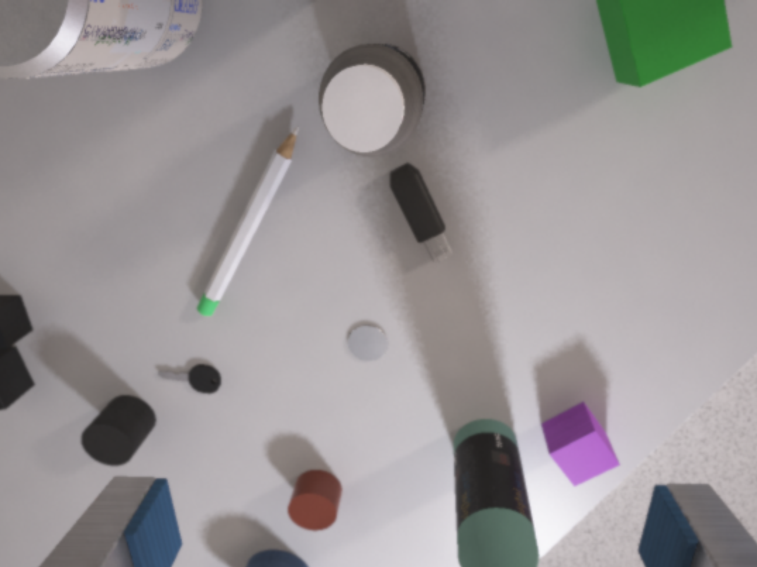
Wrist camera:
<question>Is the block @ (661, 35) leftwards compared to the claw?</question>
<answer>nope</answer>
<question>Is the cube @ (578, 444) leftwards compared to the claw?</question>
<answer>nope</answer>
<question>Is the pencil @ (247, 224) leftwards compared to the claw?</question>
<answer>yep</answer>
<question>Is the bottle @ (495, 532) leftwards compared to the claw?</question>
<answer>nope</answer>
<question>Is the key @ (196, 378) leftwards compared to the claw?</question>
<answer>yep</answer>
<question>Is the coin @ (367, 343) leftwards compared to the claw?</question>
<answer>yep</answer>
